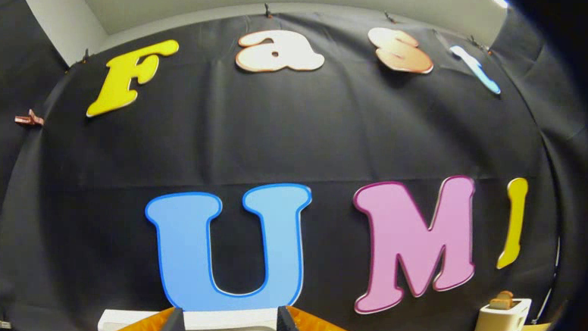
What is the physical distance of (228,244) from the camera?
1.365 ft

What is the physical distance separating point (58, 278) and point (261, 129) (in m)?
0.652

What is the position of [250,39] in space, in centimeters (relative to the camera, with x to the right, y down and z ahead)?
(-9.7, -41.5, 60.8)

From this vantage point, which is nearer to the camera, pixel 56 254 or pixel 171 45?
pixel 56 254

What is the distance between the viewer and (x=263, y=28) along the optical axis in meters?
0.634

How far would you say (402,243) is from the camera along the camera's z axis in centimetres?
44.9

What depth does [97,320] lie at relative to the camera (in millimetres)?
303

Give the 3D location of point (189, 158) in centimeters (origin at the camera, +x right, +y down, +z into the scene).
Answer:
(-21.4, -2.0, 47.0)

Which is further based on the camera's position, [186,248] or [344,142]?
[344,142]

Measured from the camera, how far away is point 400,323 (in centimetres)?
40.1

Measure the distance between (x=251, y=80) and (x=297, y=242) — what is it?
16.82 inches

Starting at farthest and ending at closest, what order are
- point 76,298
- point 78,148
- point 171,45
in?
1. point 171,45
2. point 78,148
3. point 76,298

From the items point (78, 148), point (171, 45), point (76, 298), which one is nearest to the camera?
point (76, 298)

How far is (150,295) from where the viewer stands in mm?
358

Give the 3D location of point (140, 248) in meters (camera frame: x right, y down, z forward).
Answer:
(-0.305, 0.188, 0.389)

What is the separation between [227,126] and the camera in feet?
1.648

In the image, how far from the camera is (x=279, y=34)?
62.2cm

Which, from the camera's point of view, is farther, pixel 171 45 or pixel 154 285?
pixel 171 45

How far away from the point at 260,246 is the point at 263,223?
51mm

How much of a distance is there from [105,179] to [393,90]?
0.751 m

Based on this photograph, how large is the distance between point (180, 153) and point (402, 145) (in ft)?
1.615

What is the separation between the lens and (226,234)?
0.422 metres

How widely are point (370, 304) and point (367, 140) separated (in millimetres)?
387
